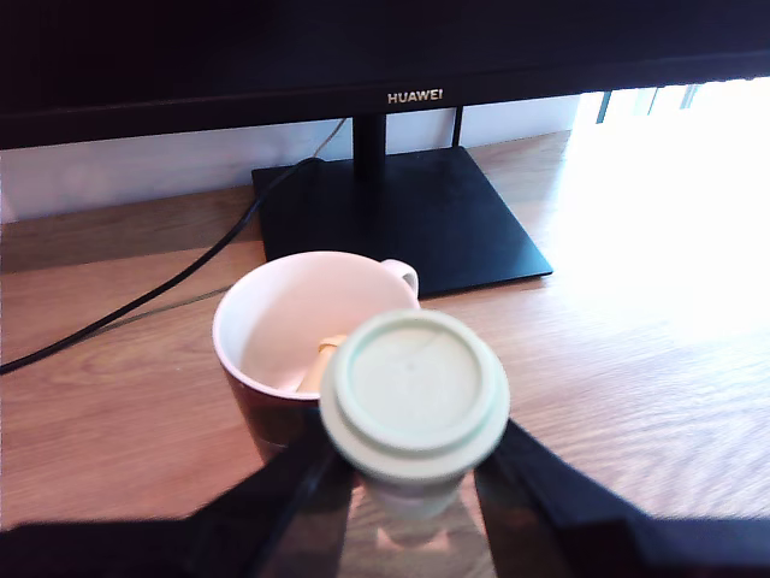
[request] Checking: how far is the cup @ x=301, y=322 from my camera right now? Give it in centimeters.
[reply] 26.3 centimeters.
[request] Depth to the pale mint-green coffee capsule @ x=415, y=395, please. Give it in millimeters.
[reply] Roughly 97 millimeters.
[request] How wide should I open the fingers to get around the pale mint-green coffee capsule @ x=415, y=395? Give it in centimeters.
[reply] Roughly 3.3 centimeters.
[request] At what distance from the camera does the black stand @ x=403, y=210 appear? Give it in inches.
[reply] It's roughly 16.1 inches from the lens.
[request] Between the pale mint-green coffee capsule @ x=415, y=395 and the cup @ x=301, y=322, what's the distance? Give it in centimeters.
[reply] Just about 17.2 centimeters.
